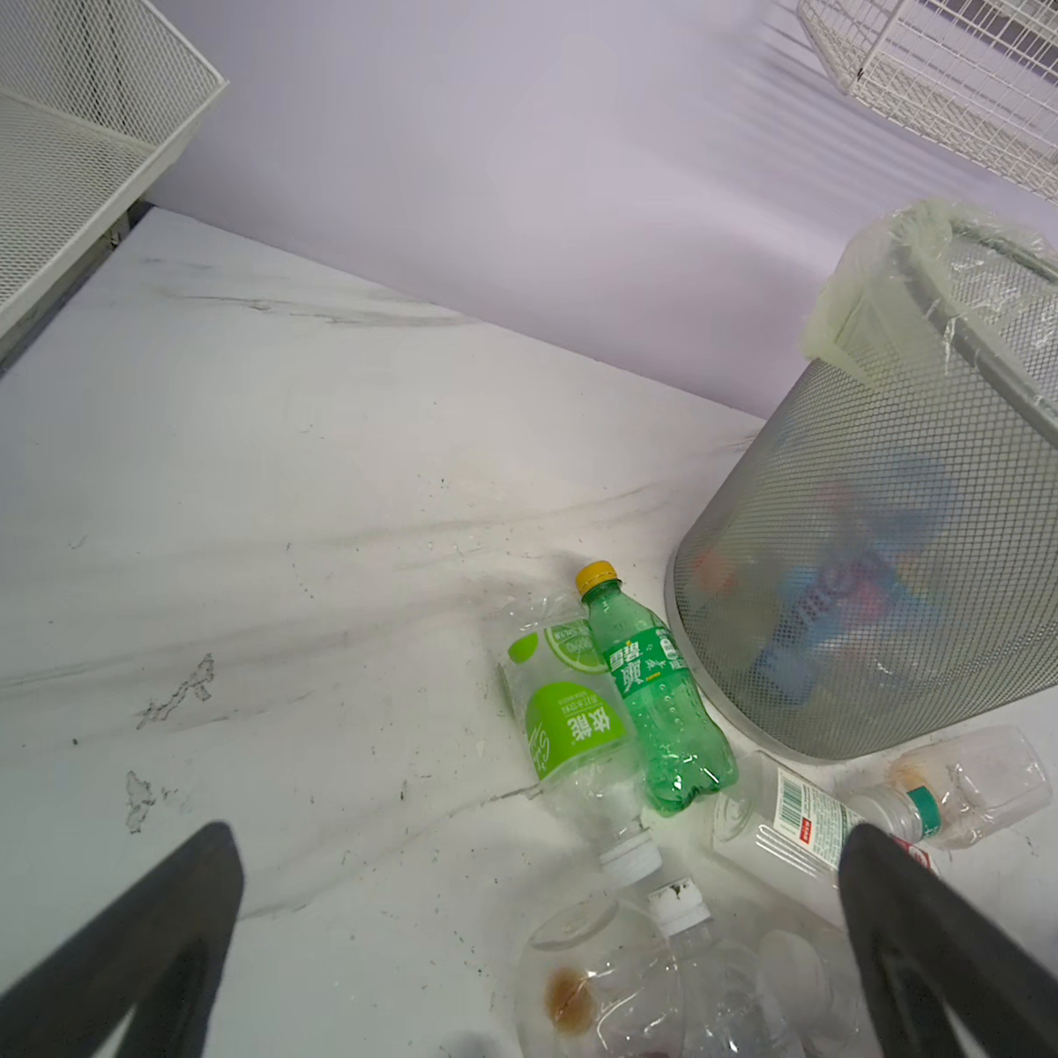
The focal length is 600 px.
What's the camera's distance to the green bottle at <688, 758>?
36.1cm
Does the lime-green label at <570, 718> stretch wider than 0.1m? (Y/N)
N
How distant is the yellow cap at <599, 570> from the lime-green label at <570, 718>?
11.8cm
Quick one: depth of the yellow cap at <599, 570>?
43.2cm
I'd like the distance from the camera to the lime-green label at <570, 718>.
34.2cm
